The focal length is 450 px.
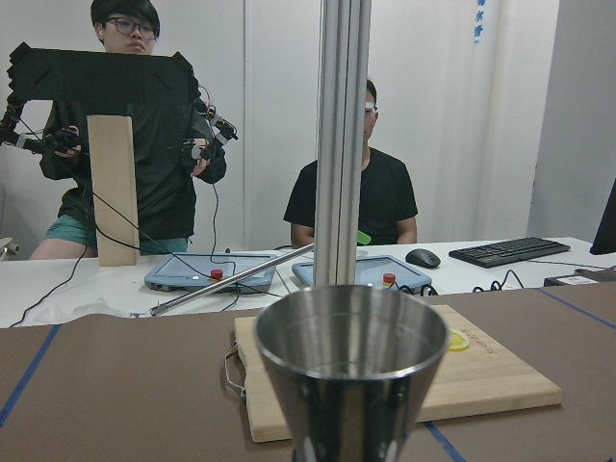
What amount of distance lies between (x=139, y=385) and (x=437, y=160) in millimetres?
2694

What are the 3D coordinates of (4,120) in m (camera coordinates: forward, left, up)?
(1.193, 0.815, 0.303)

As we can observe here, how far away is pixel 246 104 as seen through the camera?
247.2cm

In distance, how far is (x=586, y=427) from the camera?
43.8 centimetres

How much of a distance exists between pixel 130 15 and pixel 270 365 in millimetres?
1418

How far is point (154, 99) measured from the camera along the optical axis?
1.140 metres

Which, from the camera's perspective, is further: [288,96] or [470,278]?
[288,96]

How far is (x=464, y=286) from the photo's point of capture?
1.141 metres

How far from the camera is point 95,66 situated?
1090 millimetres

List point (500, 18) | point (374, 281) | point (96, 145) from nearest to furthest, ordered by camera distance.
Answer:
point (374, 281) → point (96, 145) → point (500, 18)

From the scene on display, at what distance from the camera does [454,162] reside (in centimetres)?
284.2

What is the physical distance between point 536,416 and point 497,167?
231.6cm

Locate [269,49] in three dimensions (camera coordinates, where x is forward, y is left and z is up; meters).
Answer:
(2.442, 0.216, 1.005)

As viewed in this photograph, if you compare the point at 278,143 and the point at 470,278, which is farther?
the point at 278,143

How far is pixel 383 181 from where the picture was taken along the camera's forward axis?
68.77 inches

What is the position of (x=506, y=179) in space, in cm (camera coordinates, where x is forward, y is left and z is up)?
(247.9, -109.7, 30.0)

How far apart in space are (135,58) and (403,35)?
1974 millimetres

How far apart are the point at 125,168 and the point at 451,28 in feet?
7.598

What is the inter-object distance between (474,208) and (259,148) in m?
1.347

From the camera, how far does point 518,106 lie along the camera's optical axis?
2368 millimetres

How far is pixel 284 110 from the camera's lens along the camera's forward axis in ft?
8.340

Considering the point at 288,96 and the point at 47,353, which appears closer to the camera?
the point at 47,353

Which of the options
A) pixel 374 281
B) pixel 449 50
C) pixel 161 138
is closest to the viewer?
pixel 374 281
